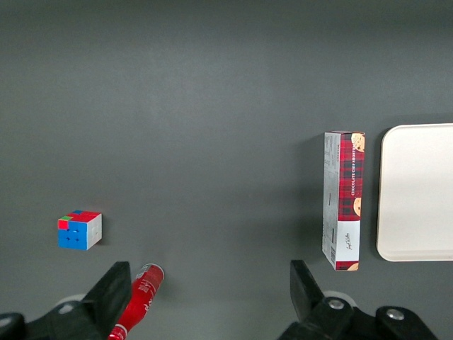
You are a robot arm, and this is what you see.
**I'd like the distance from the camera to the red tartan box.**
It's roughly 43.5 centimetres from the lens.

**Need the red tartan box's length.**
My estimate is 23.4 centimetres.

